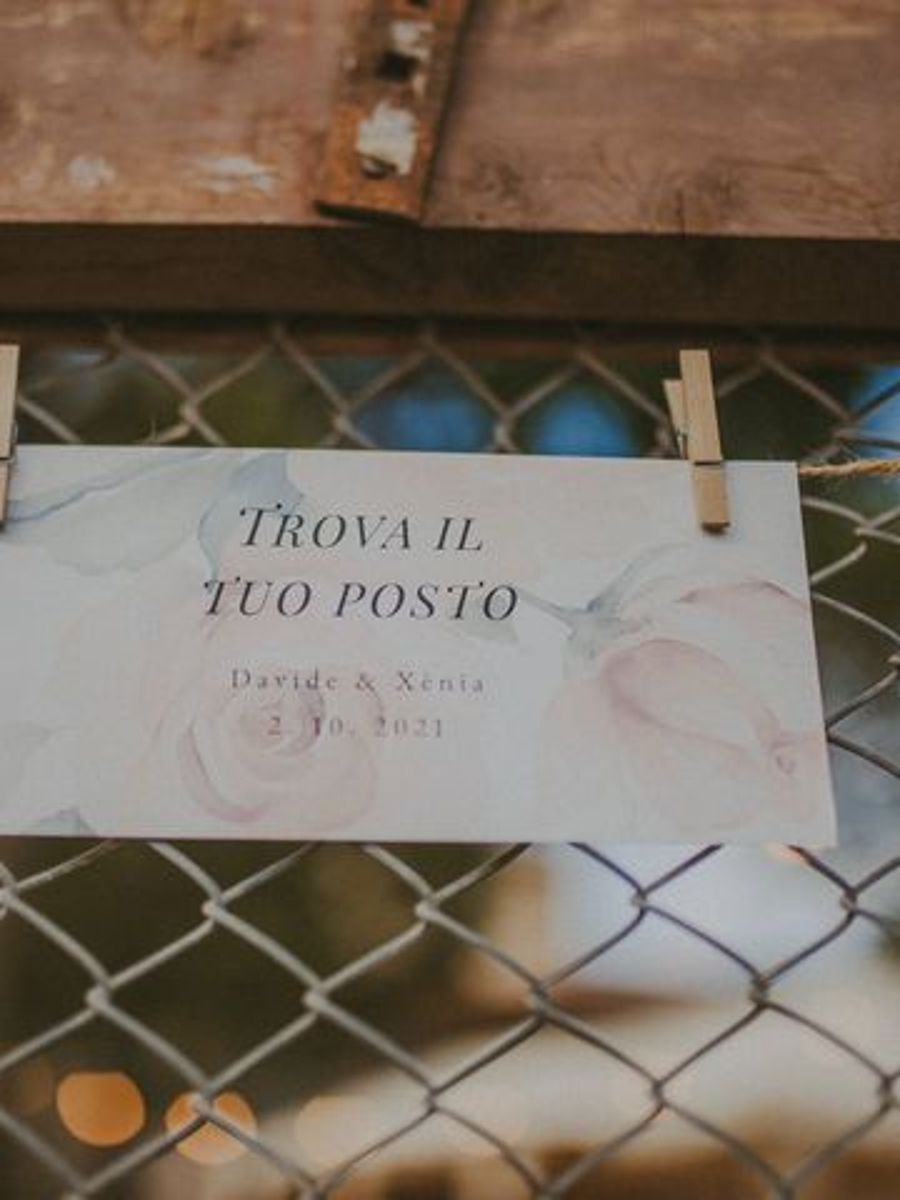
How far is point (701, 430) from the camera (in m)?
0.35
